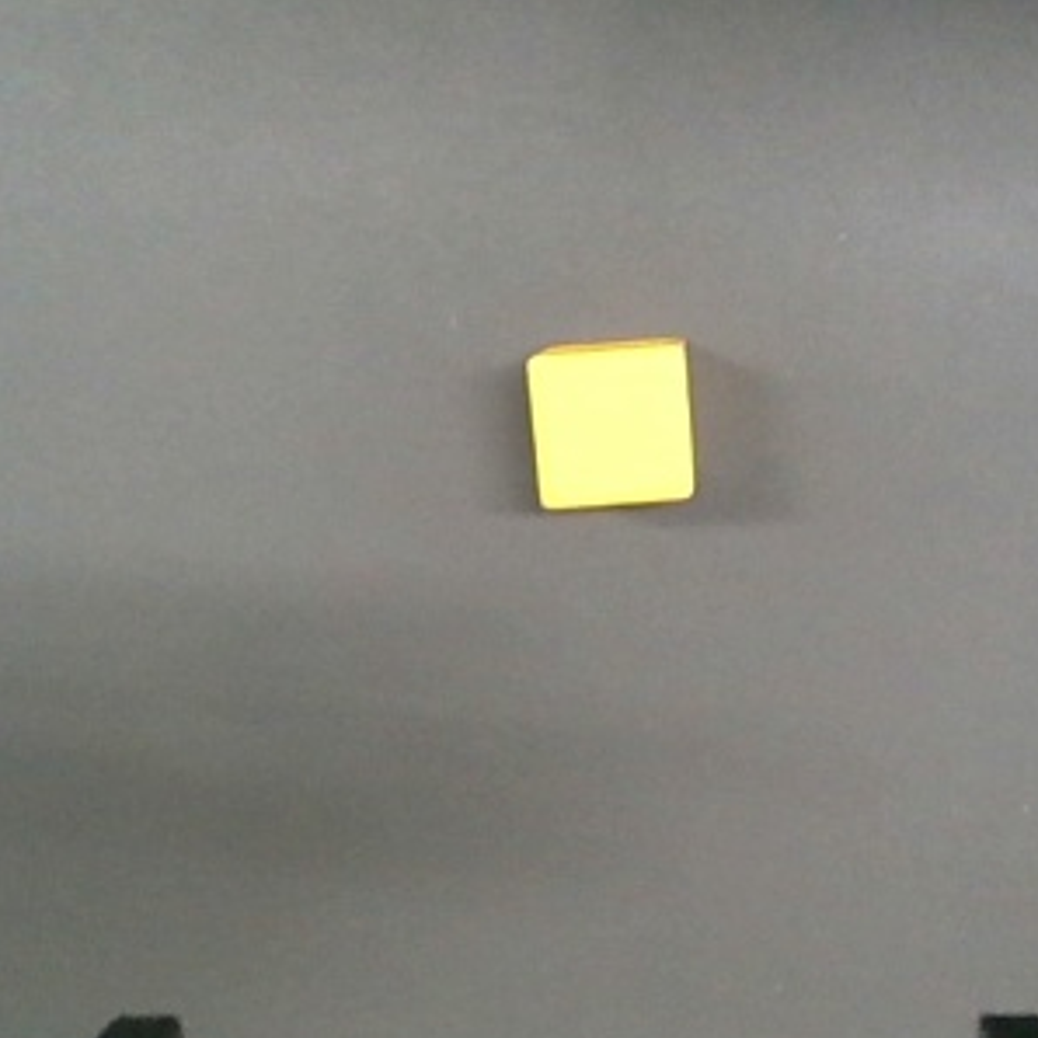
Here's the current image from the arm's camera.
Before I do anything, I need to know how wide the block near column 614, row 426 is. Probably around 0.051m.
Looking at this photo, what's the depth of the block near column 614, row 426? 0.436m from the camera.
